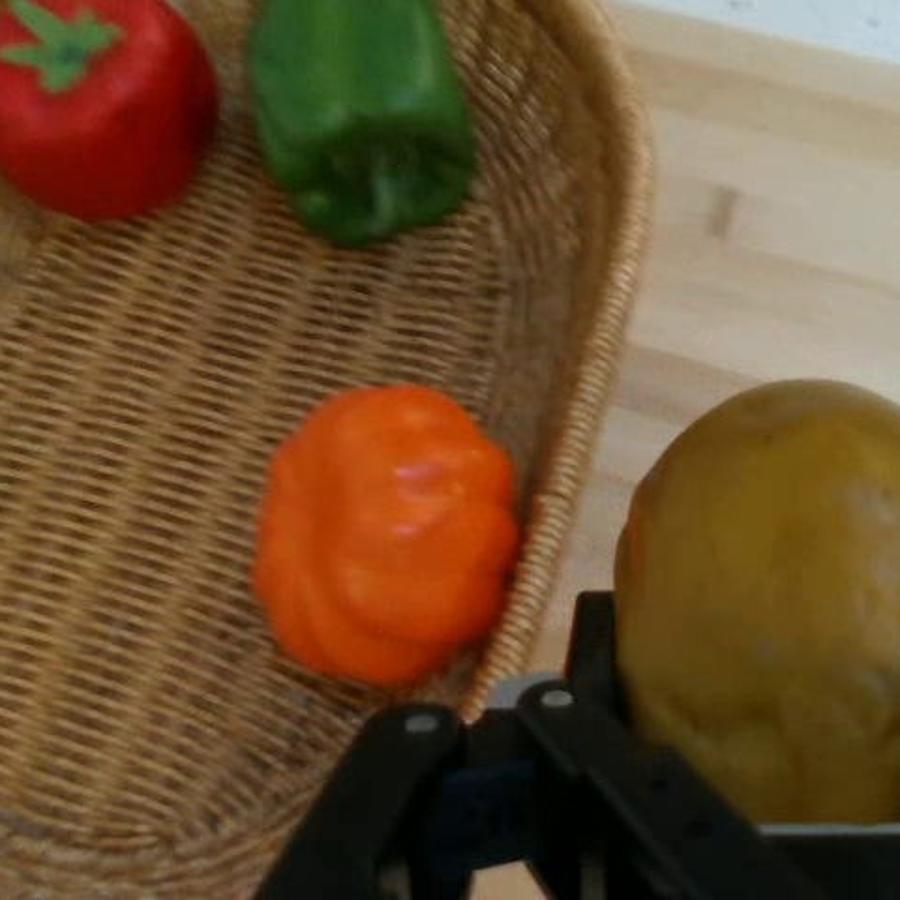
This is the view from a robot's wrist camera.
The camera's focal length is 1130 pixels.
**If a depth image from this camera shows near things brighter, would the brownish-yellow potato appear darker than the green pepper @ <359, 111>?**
No.

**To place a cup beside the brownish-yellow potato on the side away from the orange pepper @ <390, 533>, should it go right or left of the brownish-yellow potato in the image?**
Right.

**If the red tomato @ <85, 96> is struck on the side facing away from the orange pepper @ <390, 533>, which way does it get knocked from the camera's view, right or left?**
Right.

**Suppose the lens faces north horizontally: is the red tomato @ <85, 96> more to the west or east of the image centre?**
West.

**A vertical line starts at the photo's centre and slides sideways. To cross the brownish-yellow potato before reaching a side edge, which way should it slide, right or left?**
Right.

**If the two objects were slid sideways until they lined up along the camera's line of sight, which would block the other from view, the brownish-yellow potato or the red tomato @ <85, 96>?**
The brownish-yellow potato.

